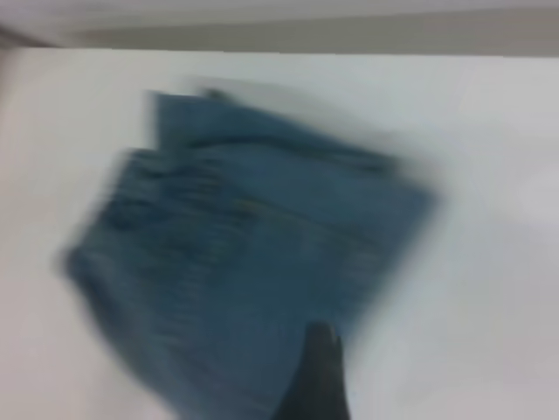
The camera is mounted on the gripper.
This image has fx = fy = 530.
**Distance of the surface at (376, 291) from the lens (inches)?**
14.6

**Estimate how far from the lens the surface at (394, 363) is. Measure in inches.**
14.1

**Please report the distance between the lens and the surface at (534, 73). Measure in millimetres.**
327

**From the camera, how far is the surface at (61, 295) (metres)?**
0.566

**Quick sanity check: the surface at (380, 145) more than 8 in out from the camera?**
Yes

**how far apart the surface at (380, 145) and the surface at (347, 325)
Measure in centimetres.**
13.2

